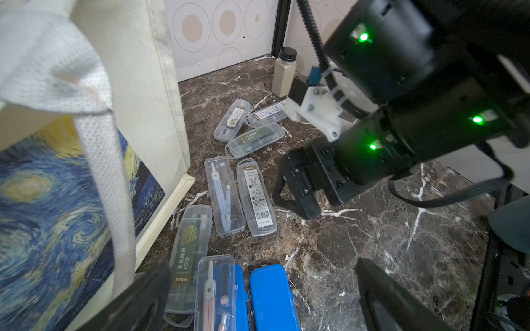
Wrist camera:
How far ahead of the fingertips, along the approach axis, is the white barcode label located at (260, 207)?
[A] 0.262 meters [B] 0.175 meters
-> [B]
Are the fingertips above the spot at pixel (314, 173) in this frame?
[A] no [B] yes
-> [A]
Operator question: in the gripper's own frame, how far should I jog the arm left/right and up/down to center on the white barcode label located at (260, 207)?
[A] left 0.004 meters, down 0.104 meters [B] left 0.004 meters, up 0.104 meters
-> [A]
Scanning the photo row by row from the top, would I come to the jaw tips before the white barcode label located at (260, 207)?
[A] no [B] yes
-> [A]
